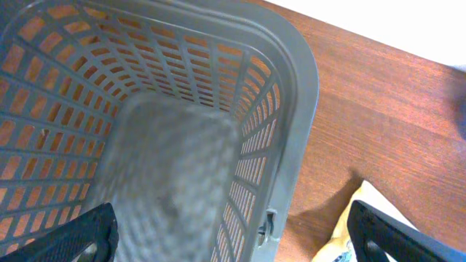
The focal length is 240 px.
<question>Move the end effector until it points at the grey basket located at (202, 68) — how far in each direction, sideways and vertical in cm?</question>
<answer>left: 3.7 centimetres / up: 1.5 centimetres</answer>
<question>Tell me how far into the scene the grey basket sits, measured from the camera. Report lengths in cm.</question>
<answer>28.7 centimetres</answer>
